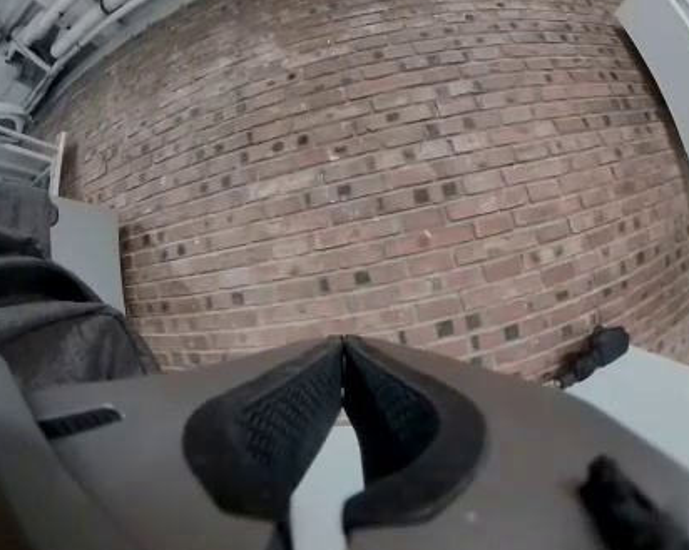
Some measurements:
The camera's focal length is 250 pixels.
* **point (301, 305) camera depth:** 69 cm
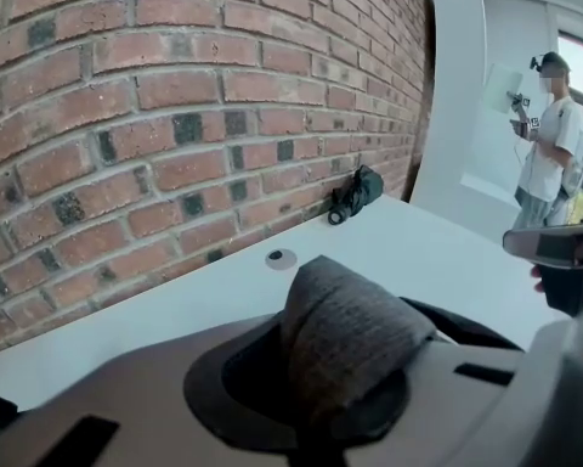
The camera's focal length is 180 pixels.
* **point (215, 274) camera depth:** 30 cm
